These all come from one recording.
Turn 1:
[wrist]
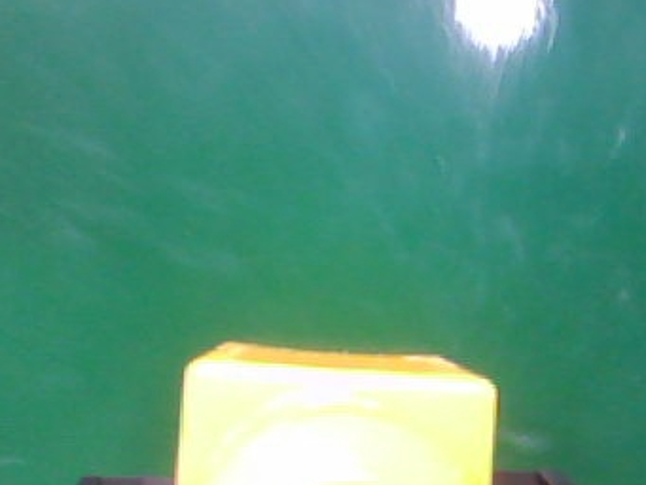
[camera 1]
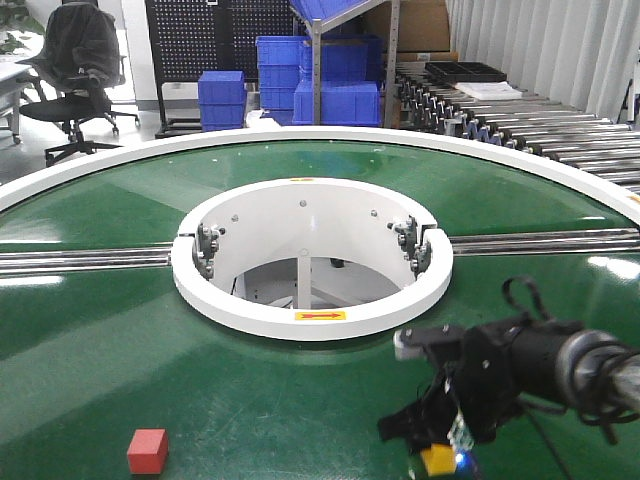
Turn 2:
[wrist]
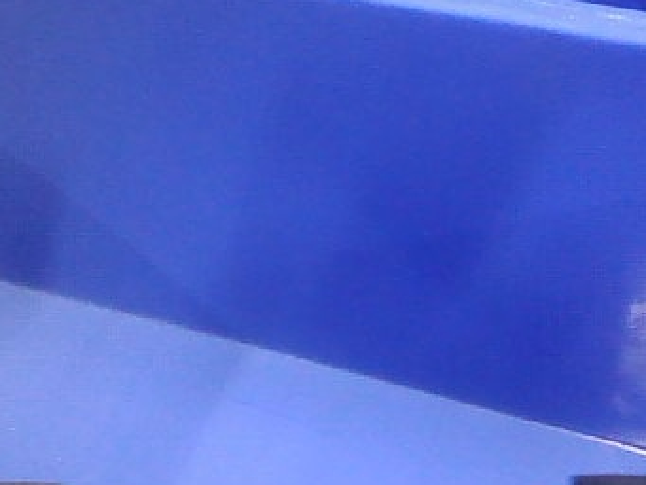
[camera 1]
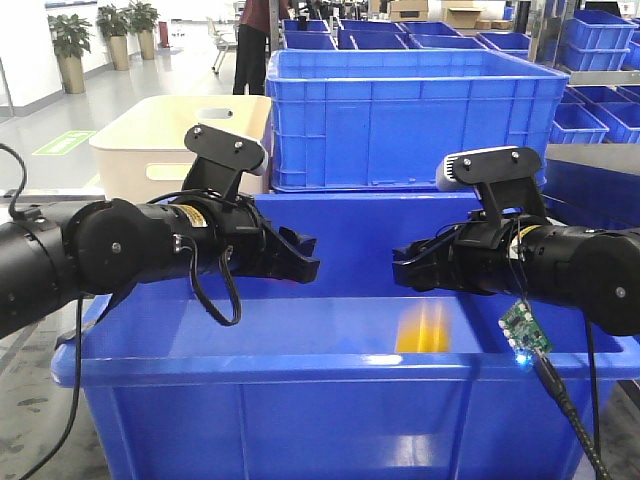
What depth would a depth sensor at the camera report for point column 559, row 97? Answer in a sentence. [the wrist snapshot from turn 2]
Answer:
The range from the camera to point column 559, row 97 is 30 centimeters.
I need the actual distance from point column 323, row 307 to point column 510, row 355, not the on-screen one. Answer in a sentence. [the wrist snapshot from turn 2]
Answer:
distance from point column 323, row 307 to point column 510, row 355 is roughly 8 centimeters
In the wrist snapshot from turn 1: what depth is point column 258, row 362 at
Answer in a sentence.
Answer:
Point column 258, row 362 appears at a camera distance of 11 centimeters.
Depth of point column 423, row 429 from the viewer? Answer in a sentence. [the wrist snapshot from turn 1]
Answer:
From where the picture was taken, point column 423, row 429 is about 10 centimeters away.
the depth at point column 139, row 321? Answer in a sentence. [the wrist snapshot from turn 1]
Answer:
Seen from the camera, point column 139, row 321 lies at a depth of 16 centimeters.
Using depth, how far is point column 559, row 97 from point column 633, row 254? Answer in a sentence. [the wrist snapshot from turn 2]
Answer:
In the real scene, point column 559, row 97 and point column 633, row 254 are separated by 6 centimeters, point to point.
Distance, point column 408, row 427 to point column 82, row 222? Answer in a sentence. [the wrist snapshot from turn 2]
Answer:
distance from point column 408, row 427 to point column 82, row 222 is roughly 16 centimeters
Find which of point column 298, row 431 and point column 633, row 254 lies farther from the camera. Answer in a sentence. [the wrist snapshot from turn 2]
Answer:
Of point column 298, row 431 and point column 633, row 254, the one sitting further away is point column 298, row 431.
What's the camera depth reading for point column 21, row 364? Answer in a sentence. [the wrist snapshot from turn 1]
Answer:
From where the picture was taken, point column 21, row 364 is about 16 centimeters away.
